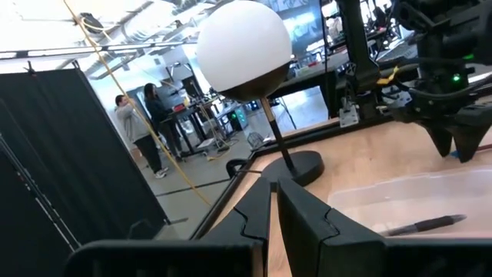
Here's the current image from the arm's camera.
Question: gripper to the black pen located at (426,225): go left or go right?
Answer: right

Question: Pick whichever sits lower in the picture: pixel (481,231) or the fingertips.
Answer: pixel (481,231)

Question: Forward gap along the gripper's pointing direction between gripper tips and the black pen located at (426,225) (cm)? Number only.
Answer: 16.3

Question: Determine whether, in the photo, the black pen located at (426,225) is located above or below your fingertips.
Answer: below

